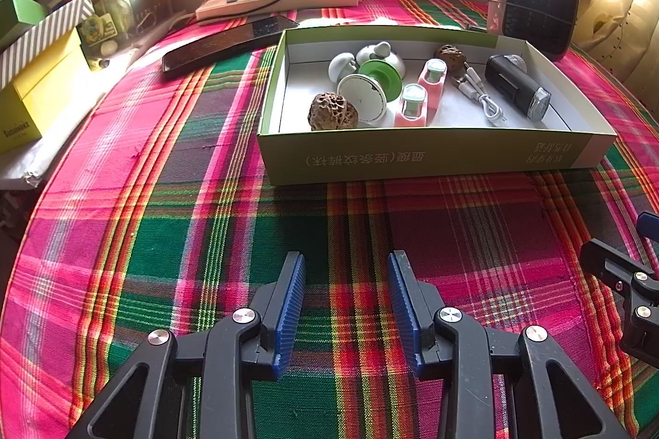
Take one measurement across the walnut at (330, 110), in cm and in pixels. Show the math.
Real span: about 2.6 cm
Edge pixels: (309, 112), (355, 109)
Span in the image = sqrt((355 - 309)^2 + (112 - 109)^2) = 46 px
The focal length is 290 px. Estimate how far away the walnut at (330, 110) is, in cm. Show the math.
Depth = focal length * real span / span in the image = 290 * 2.6 / 46 = 16.4 cm
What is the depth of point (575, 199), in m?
0.148
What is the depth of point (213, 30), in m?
0.338
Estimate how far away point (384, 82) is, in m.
0.182
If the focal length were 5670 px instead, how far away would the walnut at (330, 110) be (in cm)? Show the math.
Depth = focal length * real span / span in the image = 5670 * 2.6 / 46 = 320.5 cm
